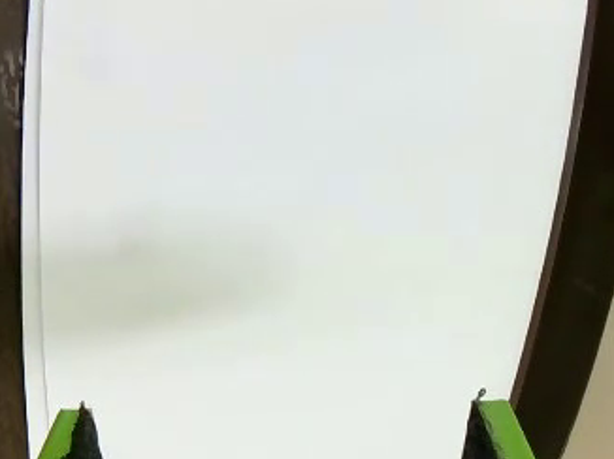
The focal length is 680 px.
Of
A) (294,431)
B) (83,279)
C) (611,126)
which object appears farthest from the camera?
(611,126)

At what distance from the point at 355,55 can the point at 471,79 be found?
53 millimetres

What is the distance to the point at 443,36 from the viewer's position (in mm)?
221

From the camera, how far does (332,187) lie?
215mm

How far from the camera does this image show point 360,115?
212mm

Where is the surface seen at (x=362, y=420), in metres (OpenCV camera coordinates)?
(0.022, 0.075, 0.260)

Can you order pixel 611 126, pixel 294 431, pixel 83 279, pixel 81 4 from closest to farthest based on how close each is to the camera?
pixel 81 4, pixel 83 279, pixel 294 431, pixel 611 126

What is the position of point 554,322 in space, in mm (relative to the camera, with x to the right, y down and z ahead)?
(117, 44, 305)

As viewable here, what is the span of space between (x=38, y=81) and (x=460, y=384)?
21.5cm

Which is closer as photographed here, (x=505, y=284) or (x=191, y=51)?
(x=191, y=51)

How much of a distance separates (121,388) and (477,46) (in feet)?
0.544

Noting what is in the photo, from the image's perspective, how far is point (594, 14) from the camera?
0.866ft

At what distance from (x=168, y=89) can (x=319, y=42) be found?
4.9 cm

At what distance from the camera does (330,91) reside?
203 millimetres

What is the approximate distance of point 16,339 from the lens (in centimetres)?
17.2

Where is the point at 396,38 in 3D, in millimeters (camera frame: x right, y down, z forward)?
(29, -61, 211)

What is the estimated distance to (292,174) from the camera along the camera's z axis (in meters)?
0.205

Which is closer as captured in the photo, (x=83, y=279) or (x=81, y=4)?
(x=81, y=4)

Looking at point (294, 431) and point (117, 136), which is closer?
point (117, 136)

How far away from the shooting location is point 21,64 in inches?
5.98

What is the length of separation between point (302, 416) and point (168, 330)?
69 millimetres

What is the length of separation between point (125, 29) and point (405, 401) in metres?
0.183

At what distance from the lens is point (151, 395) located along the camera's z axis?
0.202 meters
